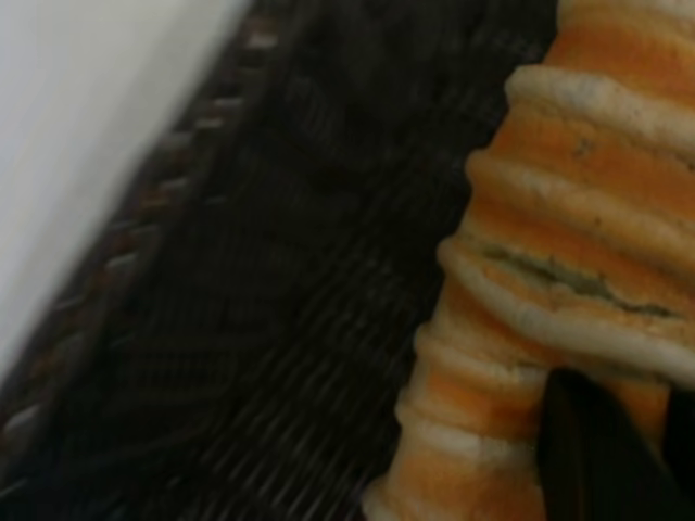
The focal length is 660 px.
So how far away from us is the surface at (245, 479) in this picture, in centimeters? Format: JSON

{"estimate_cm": 25}

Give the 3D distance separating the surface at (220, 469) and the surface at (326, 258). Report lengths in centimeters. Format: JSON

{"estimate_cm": 9}

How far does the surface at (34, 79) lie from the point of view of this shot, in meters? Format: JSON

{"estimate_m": 0.28}

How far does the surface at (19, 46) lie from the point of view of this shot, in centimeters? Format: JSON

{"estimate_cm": 28}

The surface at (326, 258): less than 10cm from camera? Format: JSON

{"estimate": false}

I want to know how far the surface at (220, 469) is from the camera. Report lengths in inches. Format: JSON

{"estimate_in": 10}

